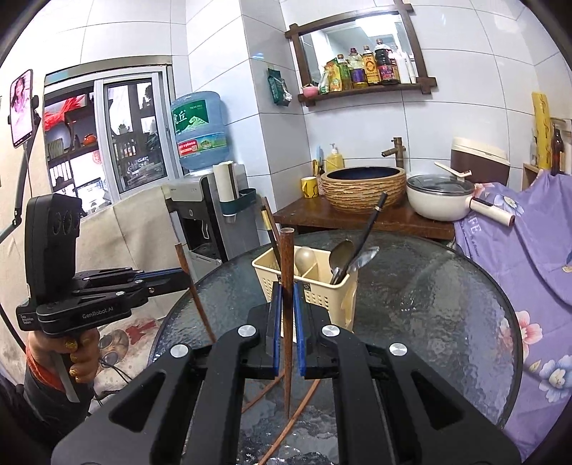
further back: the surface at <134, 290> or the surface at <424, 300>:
the surface at <424, 300>
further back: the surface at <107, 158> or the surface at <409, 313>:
the surface at <107, 158>
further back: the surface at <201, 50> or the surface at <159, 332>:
the surface at <201, 50>
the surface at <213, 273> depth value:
62.3 cm
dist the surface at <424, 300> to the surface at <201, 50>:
155.1 cm
